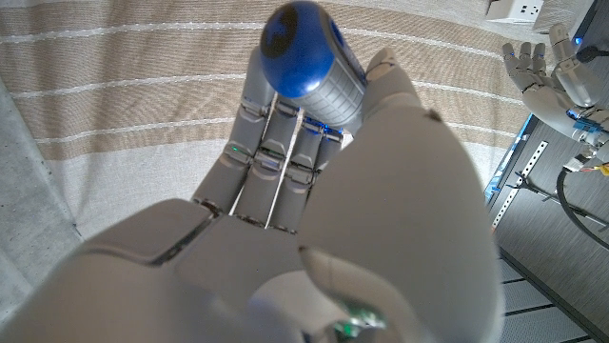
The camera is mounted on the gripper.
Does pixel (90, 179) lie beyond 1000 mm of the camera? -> nope
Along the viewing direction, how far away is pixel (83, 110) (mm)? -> 554
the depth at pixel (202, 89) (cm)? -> 57.7
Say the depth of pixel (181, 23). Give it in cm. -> 50.9
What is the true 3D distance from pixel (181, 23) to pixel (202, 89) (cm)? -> 13.9
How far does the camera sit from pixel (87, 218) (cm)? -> 68.7
